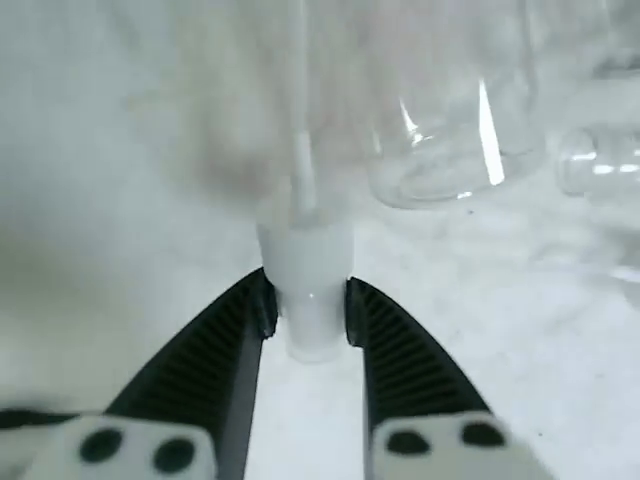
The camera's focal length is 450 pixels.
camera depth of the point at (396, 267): 6.3 inches
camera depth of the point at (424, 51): 5.2 inches
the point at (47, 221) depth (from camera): 5.7 inches
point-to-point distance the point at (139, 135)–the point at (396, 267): 3.7 inches
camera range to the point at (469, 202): 6.0 inches
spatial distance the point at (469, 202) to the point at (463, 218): 0.2 inches
